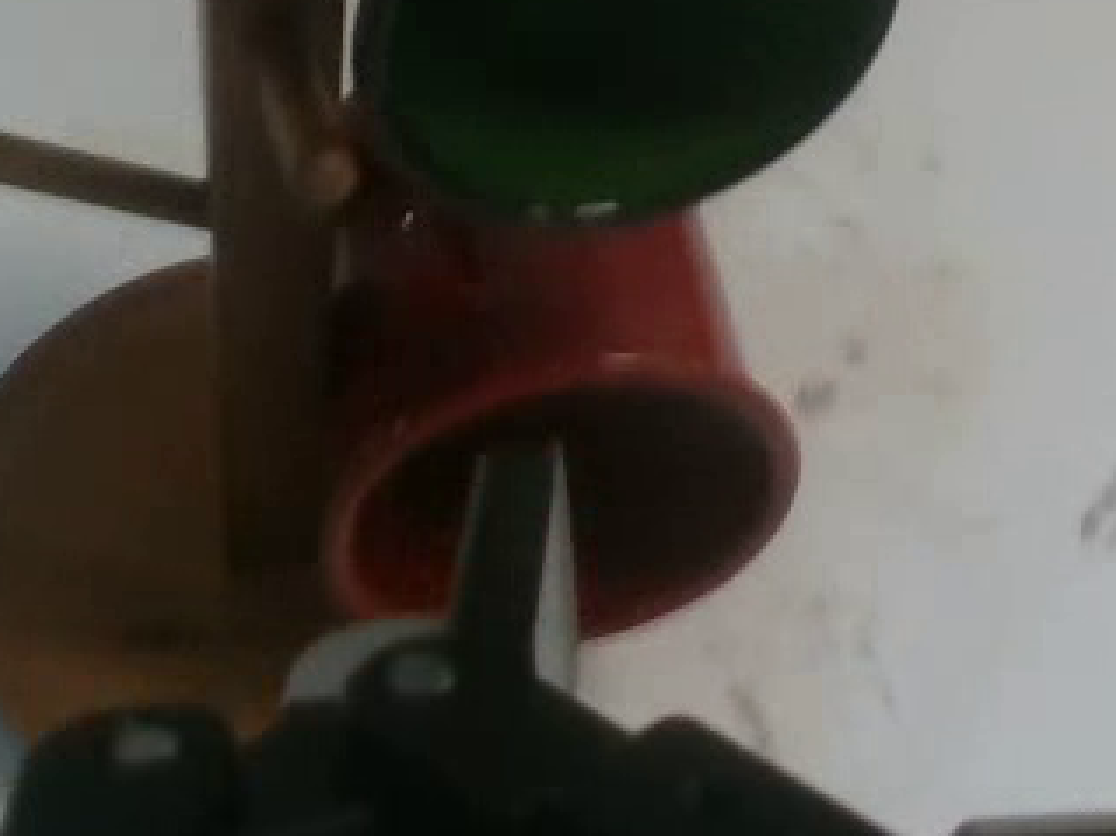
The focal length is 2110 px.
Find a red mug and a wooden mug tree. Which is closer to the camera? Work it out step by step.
Red mug: pixel (481, 334), depth ≈ 42.1 cm
Wooden mug tree: pixel (138, 484), depth ≈ 52.3 cm
Comparison: 42.1 < 52.3
Closer to the camera: red mug
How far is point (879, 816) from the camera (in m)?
0.52
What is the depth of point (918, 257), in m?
0.63
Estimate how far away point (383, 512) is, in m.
0.47
